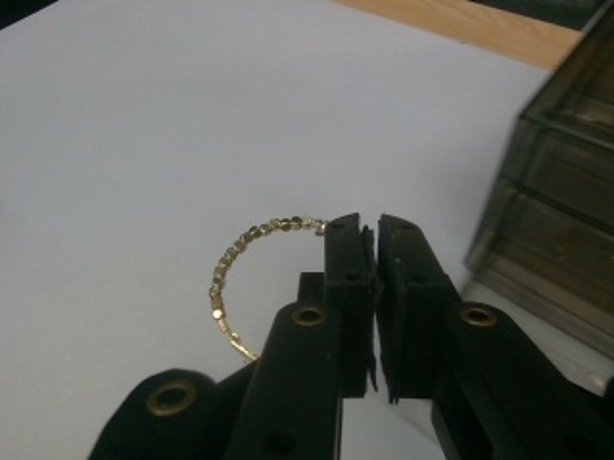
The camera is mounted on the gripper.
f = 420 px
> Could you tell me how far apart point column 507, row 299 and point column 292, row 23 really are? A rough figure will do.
31cm
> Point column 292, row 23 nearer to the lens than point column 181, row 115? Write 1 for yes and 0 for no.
0
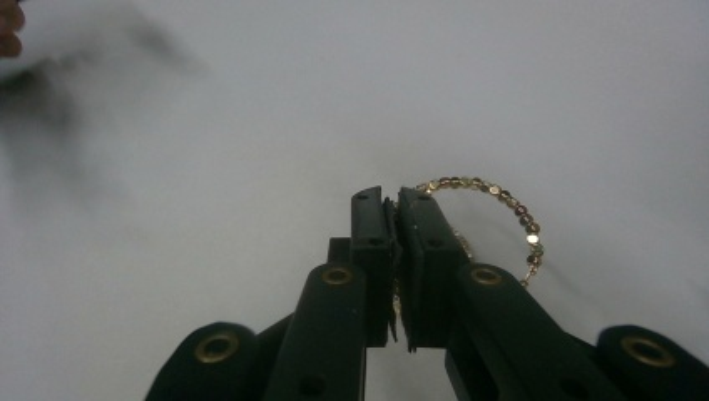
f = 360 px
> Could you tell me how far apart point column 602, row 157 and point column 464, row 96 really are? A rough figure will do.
7cm
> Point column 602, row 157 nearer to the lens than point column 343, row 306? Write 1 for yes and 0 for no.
0
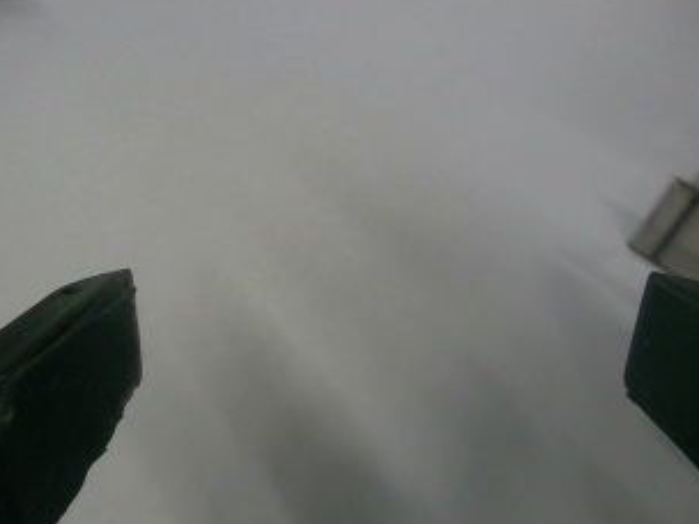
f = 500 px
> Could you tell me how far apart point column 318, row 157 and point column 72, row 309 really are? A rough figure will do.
12cm
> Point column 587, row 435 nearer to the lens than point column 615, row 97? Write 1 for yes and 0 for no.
1
